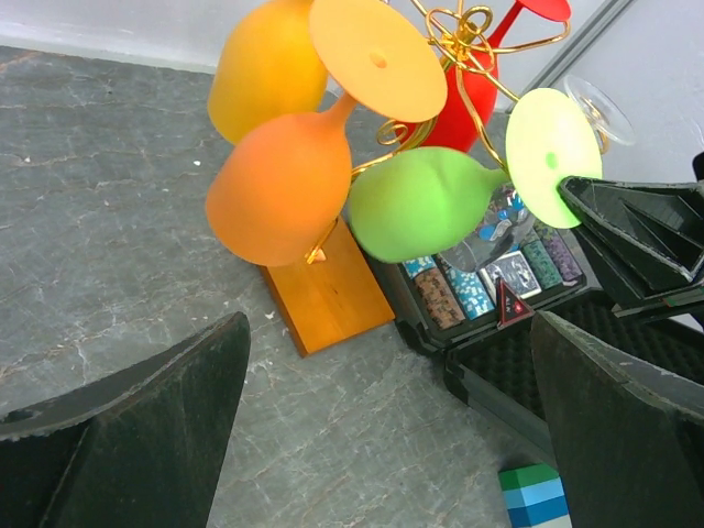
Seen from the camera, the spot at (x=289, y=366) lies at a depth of 49cm.
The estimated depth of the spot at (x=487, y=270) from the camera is 60cm.
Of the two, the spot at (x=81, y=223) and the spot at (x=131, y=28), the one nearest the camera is the spot at (x=81, y=223).
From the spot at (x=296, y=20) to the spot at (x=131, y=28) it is 38cm.
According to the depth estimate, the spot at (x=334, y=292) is 54cm from the camera.
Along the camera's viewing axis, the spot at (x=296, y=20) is 31cm out.
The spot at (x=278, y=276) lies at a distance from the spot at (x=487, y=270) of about 26cm.
